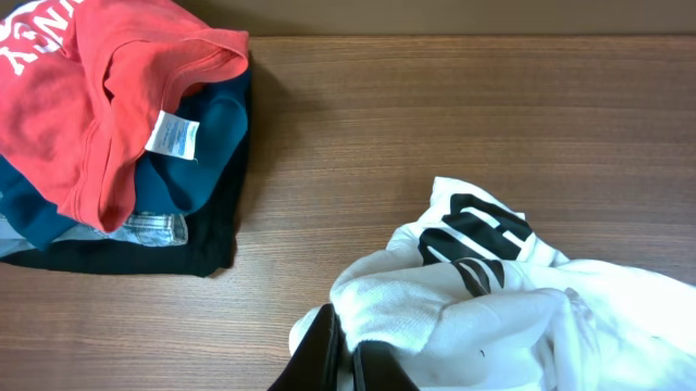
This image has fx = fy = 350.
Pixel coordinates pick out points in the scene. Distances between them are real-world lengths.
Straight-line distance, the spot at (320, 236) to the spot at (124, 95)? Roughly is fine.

I get 22 centimetres.

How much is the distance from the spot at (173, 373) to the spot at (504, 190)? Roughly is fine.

About 40 centimetres.

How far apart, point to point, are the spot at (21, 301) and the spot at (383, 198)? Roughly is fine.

About 41 centimetres apart.

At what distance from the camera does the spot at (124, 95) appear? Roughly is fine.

Roughly 27 centimetres from the viewpoint.

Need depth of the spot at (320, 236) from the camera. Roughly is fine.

It's roughly 38 centimetres from the lens.

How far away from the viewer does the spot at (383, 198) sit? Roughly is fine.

39 centimetres.

